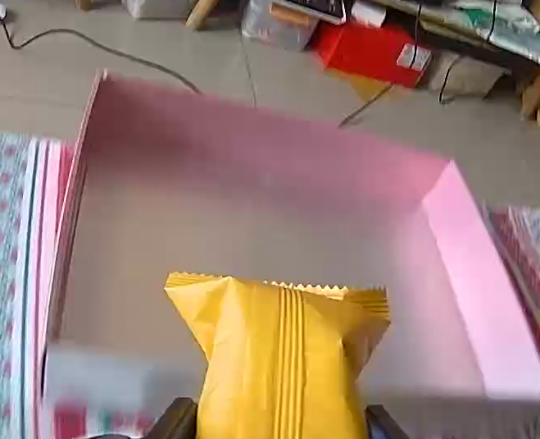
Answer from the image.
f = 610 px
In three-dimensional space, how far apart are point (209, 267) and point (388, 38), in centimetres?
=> Approximately 102.7 centimetres.
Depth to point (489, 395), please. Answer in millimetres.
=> Approximately 272 millimetres.
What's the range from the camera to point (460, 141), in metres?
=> Approximately 1.269 metres.
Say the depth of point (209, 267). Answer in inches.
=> Approximately 13.0 inches.
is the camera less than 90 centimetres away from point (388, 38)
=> No.
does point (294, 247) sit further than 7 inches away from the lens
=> Yes.
